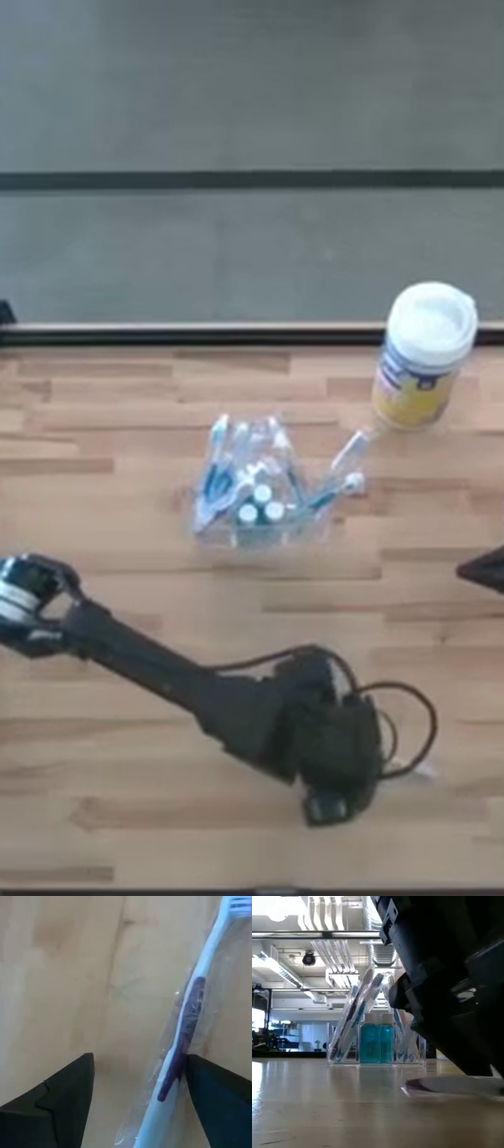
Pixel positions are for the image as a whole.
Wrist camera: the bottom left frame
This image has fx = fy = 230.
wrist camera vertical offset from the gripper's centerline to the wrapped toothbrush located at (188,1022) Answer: To line the gripper up with the wrapped toothbrush located at (188,1022) in its own frame, it must move 0.8 inches up.
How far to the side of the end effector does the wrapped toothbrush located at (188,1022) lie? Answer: The off-center distance of the wrapped toothbrush located at (188,1022) from the gripper centerline is 0.8 inches right.
